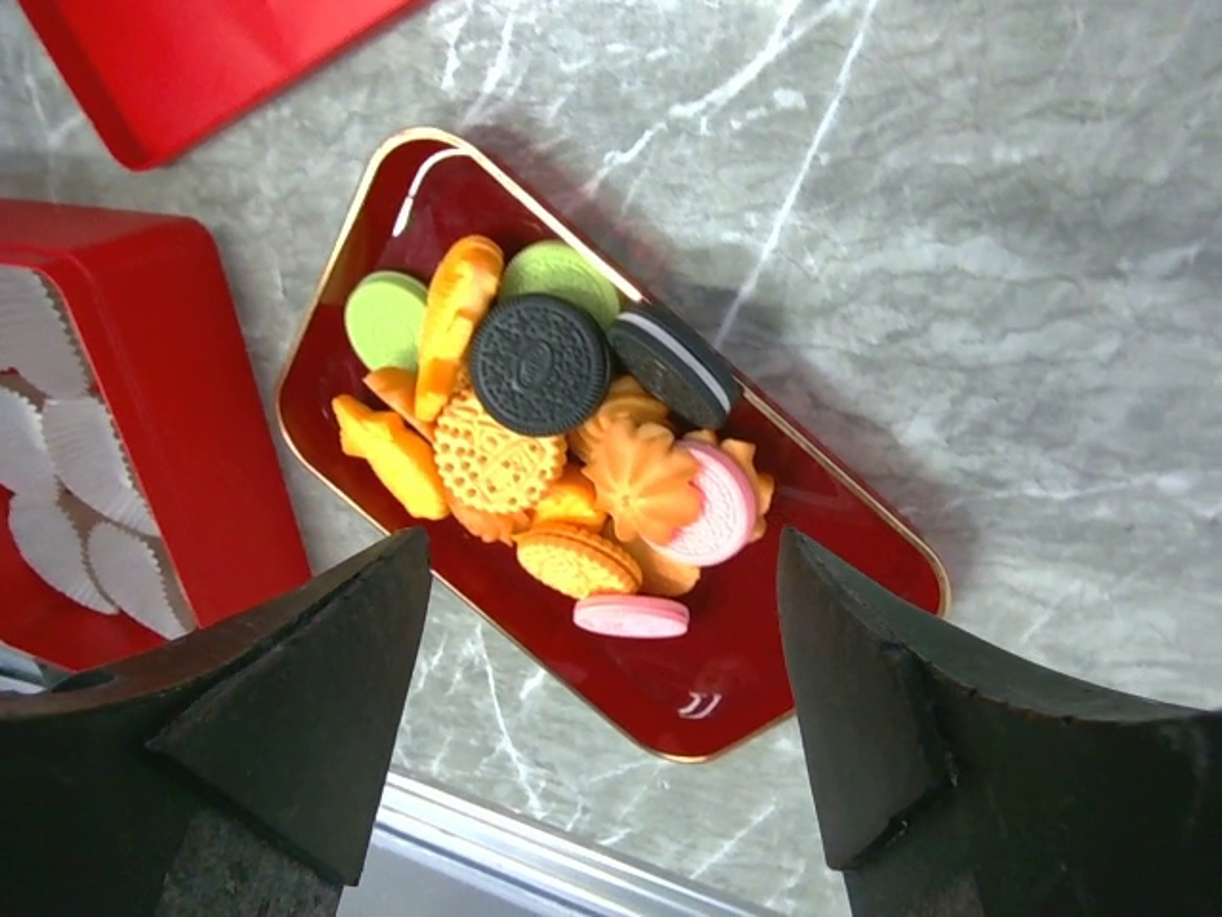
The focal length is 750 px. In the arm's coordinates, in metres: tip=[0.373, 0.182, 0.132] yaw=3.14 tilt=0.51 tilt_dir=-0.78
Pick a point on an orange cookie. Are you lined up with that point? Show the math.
Orange cookie: pixel (499, 469)
Where the gripper would land: (718, 384)
Offset right in the picture ≈ -0.074 m
Offset up in the picture ≈ -0.043 m
Picture right, in the arm's axes = (cos(yaw), sin(yaw)) = (cos(3.14), sin(3.14)) = (-1.000, 0.002)
Picture up, in the arm's axes = (-sin(yaw), cos(yaw)) = (-0.002, -1.000)
Move = offset right · picture right + offset up · picture up = -0.074 · (-1.000, 0.002) + (-0.043) · (-0.002, -1.000) = (0.074, 0.043) m
Target = tip + move = (0.373, 0.182) + (0.074, 0.043) = (0.447, 0.225) m
Length of the move = √(0.074² + 0.043²) = 0.086 m
Lined up (within 0.02 m)? 0.086 ≥ 0.02, so no
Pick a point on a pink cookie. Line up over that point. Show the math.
Pink cookie: pixel (613, 616)
Where the gripper would land: (718, 384)
Offset right in the picture ≈ -0.037 m
Offset up in the picture ≈ -0.105 m
Picture right, in the arm's axes = (cos(yaw), sin(yaw)) = (cos(3.14), sin(3.14)) = (-1.000, 0.002)
Picture up, in the arm's axes = (-sin(yaw), cos(yaw)) = (-0.002, -1.000)
Move = offset right · picture right + offset up · picture up = -0.037 · (-1.000, 0.002) + (-0.105) · (-0.002, -1.000) = (0.037, 0.105) m
Target = tip + move = (0.373, 0.182) + (0.037, 0.105) = (0.410, 0.287) m
Length of the move = √(0.037² + 0.105²) = 0.111 m
Lined up before moving (within 0.02 m)? 0.111 ≥ 0.02, so no
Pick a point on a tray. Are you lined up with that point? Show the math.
Tray: pixel (694, 696)
Where the gripper would land: (718, 384)
Offset right in the picture ≈ -0.012 m
Offset up in the picture ≈ -0.168 m
Picture right, in the arm's axes = (cos(yaw), sin(yaw)) = (cos(3.14), sin(3.14)) = (-1.000, 0.002)
Picture up, in the arm's axes = (-sin(yaw), cos(yaw)) = (-0.002, -1.000)
Move = offset right · picture right + offset up · picture up = -0.012 · (-1.000, 0.002) + (-0.168) · (-0.002, -1.000) = (0.012, 0.168) m
Target = tip + move = (0.373, 0.182) + (0.012, 0.168) = (0.385, 0.350) m
Length of the move = √(0.012² + 0.168²) = 0.168 m
Lined up (within 0.02 m)? 0.168 ≥ 0.02, so no
